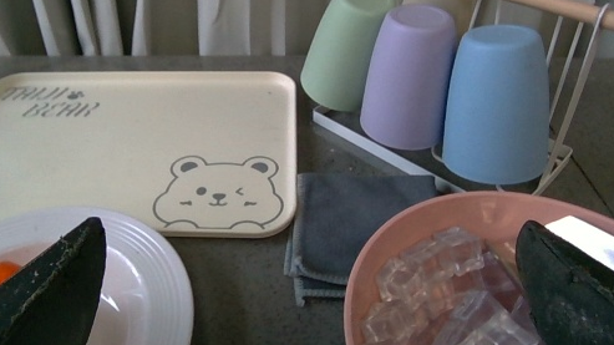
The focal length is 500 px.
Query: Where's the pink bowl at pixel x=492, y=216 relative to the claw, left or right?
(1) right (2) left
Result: (1) right
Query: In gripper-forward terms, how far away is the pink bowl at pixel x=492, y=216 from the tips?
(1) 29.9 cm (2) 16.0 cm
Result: (2) 16.0 cm
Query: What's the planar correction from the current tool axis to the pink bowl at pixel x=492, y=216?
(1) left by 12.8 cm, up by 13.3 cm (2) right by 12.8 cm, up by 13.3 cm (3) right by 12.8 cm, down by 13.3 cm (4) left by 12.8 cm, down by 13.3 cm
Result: (3) right by 12.8 cm, down by 13.3 cm
